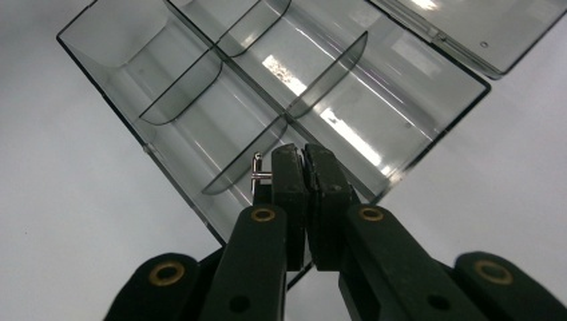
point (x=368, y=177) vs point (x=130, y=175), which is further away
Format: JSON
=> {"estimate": "point (x=130, y=175)"}
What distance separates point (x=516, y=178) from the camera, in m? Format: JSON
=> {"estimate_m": 0.146}
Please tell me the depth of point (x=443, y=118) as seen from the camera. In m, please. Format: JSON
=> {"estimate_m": 0.157}
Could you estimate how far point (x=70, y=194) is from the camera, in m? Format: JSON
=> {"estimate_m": 0.194}
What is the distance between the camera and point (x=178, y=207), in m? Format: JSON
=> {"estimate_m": 0.178}
